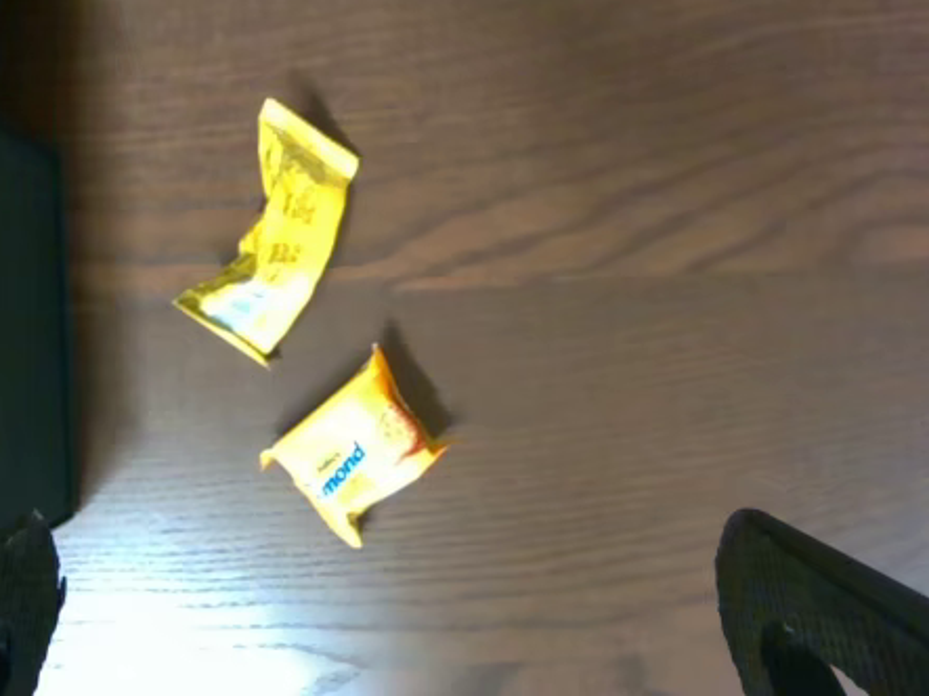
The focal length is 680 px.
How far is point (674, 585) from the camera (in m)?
0.325
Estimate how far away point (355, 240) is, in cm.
33.4
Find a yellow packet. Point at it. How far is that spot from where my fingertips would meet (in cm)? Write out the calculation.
Where the fingertips would meet: at (375, 565), depth ≈ 9.5 cm
Yellow packet: at (246, 305), depth ≈ 29.9 cm
Forward = object depth − fingertip depth = 29.9 − 9.5 = 20.4 cm
Right of the fingertips ≈ -5.7 cm
Down from the fingertips ≈ -3.9 cm
Straight-line distance = √(forward² + right² + down²) = √(20.4² + (-5.7)² + (-3.9)²) = 21.5 cm
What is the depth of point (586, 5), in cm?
33.8
